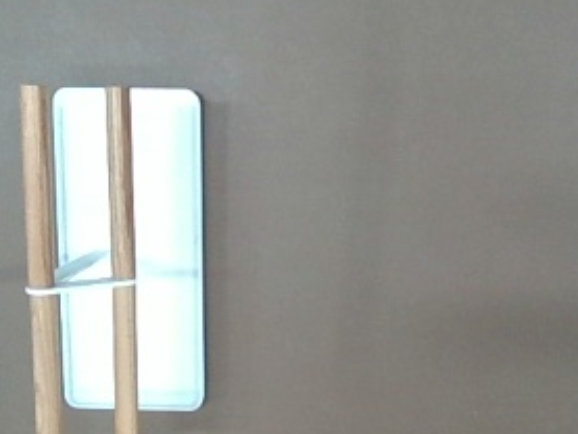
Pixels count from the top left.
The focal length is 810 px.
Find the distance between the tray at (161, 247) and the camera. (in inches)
23.9
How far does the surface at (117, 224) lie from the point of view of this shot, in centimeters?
51.3
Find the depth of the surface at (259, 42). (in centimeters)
59.0
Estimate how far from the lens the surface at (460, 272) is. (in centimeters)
59.4
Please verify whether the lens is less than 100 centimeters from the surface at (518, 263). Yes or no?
yes
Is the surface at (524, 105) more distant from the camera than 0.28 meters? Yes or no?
yes
